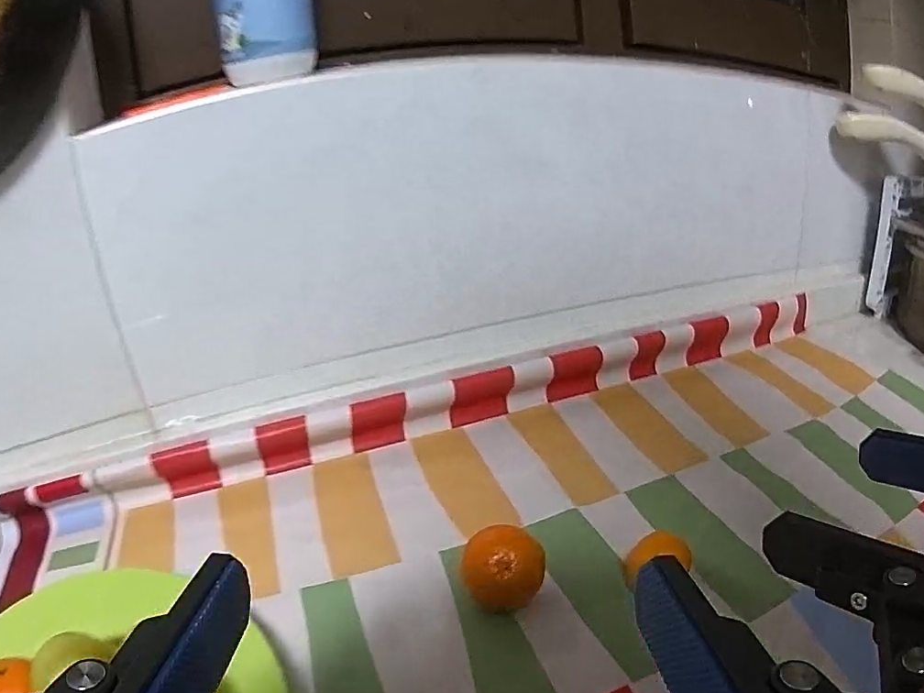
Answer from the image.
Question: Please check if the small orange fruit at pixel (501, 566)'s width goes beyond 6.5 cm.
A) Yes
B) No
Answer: B

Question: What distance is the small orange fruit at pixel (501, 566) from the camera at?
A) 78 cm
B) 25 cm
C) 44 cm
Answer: B

